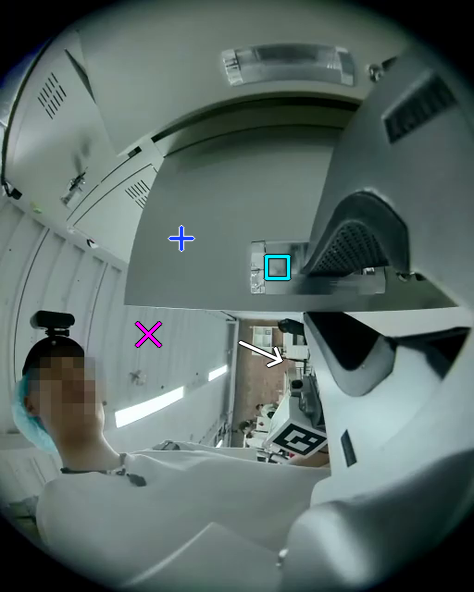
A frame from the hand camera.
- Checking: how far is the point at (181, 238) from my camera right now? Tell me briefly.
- It's 11.9cm away.
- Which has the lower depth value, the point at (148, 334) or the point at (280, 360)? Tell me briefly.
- Closer: the point at (148, 334)
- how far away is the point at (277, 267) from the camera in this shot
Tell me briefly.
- 10.4cm from the camera.
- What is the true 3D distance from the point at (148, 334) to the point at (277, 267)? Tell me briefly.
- Roughly 221.2cm in a straight line.
